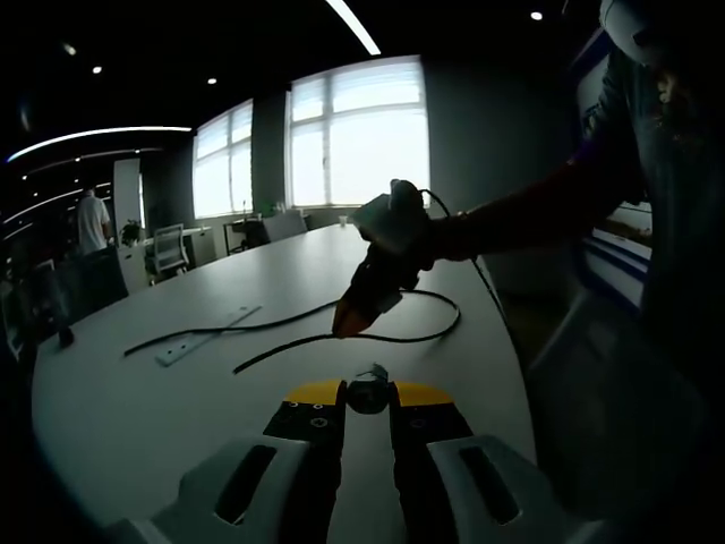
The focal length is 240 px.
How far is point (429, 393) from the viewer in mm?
93

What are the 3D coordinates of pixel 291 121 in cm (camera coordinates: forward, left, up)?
(268.3, 101.8, 207.9)

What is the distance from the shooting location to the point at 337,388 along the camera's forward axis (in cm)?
10.1

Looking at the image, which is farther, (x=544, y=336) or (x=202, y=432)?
(x=544, y=336)

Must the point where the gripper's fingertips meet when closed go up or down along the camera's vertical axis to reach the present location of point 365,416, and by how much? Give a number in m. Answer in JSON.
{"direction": "down", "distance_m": 0.118}

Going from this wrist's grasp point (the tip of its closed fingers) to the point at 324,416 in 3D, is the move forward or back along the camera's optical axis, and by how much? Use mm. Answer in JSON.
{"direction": "back", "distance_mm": 40}

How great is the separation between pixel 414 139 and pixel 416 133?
3.24 inches

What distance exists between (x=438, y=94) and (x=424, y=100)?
19.0 cm

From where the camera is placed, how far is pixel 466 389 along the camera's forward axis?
293 millimetres

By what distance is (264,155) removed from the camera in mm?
2948

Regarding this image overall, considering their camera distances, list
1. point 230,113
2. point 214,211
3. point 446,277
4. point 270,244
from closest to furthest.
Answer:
point 446,277 < point 270,244 < point 230,113 < point 214,211

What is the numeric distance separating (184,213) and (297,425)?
238.55 inches

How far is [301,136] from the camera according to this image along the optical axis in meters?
2.691

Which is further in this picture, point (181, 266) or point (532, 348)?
point (181, 266)

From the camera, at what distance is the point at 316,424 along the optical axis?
7.0 centimetres

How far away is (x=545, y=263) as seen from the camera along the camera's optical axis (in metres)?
1.997

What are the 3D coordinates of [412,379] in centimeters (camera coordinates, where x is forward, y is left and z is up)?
(32.6, -6.8, -15.4)

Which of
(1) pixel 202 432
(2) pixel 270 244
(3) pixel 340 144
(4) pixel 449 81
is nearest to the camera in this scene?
(1) pixel 202 432

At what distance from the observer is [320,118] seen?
2.518 meters

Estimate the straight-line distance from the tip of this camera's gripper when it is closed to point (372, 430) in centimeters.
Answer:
17.8

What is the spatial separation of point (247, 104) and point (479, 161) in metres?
3.663

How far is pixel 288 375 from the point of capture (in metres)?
0.333

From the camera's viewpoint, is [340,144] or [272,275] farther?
[340,144]

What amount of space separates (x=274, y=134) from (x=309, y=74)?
0.996m

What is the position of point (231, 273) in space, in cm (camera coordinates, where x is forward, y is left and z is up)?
(82.8, 52.2, 0.3)

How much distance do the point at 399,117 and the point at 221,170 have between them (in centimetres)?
328.4

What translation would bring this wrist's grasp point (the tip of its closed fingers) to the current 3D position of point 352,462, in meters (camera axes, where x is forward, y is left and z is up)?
(0.081, 0.018, -0.141)
